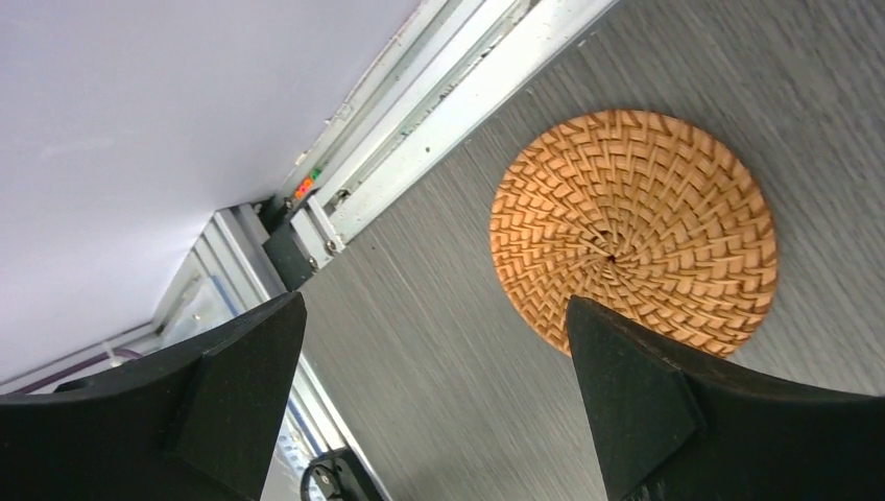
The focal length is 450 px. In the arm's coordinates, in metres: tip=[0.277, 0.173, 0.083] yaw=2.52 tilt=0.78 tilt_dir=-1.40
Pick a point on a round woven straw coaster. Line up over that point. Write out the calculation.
Round woven straw coaster: pixel (635, 229)
Where the gripper would land: (517, 251)
Error right in the image ~ 0.047 m
Error up in the image ~ 0.020 m
Image right, in the arm's axes = (cos(yaw), sin(yaw)) = (cos(2.52), sin(2.52)) = (-0.813, 0.582)
Image up, in the arm's axes = (-sin(yaw), cos(yaw)) = (-0.582, -0.813)
Move = error right * image right + error up * image up = 0.047 * (-0.813, 0.582) + 0.020 * (-0.582, -0.813) = (-0.050, 0.011) m
Goal = tip + move = (0.277, 0.173) + (-0.050, 0.011) = (0.227, 0.184) m
Distance to move = sqrt((-0.050)**2 + 0.011**2) = 0.051 m
Lined up already (within 0.02 m)? 0.051 >= 0.02, so no
